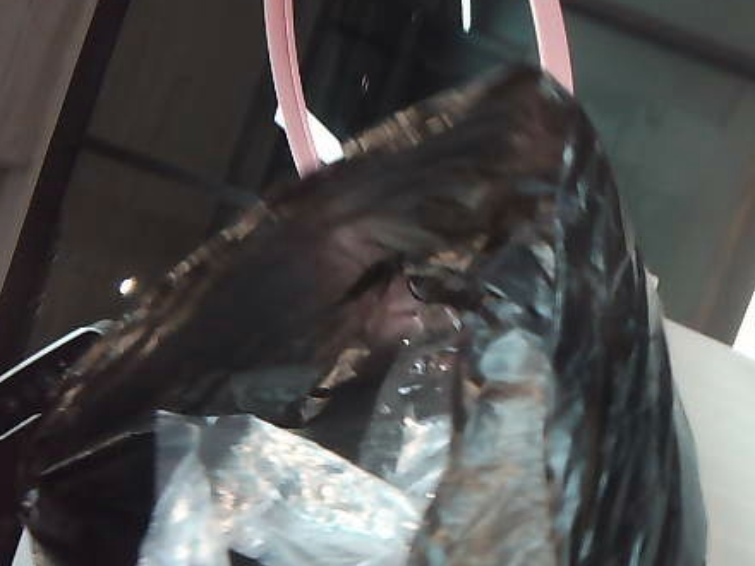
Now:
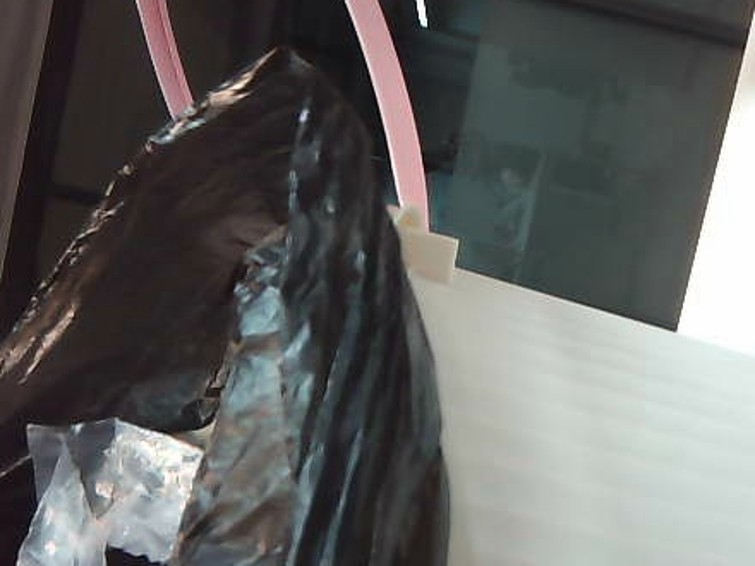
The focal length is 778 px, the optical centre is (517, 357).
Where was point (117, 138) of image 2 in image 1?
[154, 99]
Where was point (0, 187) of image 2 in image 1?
[34, 135]
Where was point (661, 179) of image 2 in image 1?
[691, 209]
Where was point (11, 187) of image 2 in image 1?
[44, 137]
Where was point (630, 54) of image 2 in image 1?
[676, 82]
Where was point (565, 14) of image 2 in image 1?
[616, 35]
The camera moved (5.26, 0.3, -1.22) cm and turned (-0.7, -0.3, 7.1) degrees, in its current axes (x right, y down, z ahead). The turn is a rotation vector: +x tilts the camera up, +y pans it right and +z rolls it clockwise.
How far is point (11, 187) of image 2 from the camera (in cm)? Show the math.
Match in image 1: (44, 137)
Lens distortion: small
Corrected for the turn = (44, 137) rotated by (0.7, 0.3, -7.1) degrees = (24, 187)
Shift in x = 24 − 11 = 13 px
Pixels from centre = 24 − 517 = -493 px
Depth = (focal length × move right − pixels from centre × move ahead) ÷ shift = (778 × 5.26 − (-493) × (-1.22)) ÷ 13 = (4092.28 − 601.46) ÷ 13 = 3490.82 ÷ 13 = 268.5 cm
